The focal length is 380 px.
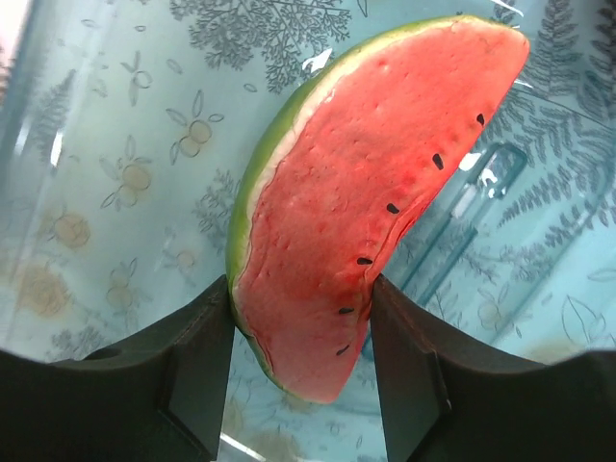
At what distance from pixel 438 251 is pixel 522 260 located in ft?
0.12

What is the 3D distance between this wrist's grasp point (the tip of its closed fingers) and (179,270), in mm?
66

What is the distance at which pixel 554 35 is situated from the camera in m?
0.14

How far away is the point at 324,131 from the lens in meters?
0.10

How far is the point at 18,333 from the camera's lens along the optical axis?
7.73 inches

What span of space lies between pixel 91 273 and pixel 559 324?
8.66 inches

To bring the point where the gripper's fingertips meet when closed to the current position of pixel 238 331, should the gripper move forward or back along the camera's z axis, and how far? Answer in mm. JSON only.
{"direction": "forward", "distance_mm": 34}

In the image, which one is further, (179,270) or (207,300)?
(179,270)

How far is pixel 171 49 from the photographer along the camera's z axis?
153mm

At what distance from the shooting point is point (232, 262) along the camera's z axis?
0.12 metres

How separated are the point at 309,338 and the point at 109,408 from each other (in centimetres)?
8.5

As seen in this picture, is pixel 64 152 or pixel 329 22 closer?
pixel 329 22

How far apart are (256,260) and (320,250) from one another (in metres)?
0.02

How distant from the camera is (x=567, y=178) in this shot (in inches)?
5.96

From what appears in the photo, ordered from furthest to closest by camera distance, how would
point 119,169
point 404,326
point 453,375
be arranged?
point 119,169, point 404,326, point 453,375

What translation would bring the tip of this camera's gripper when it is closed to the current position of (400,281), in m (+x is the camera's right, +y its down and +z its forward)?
(0.043, 0.002, 0.020)

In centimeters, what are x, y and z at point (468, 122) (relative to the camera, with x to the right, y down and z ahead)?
(5.0, -3.5, 11.7)

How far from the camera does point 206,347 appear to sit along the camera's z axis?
0.10 metres

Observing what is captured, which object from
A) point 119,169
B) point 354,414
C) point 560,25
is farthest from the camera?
point 354,414

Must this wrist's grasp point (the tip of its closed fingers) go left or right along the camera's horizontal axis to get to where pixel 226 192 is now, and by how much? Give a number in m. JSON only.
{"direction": "left", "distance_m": 0.035}

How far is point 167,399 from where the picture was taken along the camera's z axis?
73mm

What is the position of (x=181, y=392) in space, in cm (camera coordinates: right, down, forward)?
(-2.7, 3.4, 8.0)

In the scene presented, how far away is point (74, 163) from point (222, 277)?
0.09 metres

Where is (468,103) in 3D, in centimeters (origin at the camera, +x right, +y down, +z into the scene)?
(4.8, -4.0, 11.3)

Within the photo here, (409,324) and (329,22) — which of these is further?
(329,22)

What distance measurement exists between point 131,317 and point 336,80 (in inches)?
6.03

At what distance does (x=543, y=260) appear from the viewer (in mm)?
161
